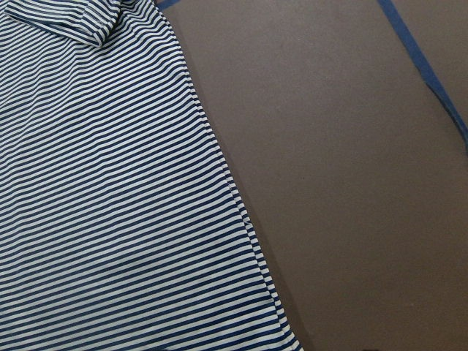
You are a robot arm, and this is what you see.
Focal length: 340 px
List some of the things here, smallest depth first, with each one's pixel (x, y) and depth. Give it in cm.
1. blue tape: [412, 46], 27.9 cm
2. striped shirt: [125, 224], 30.9 cm

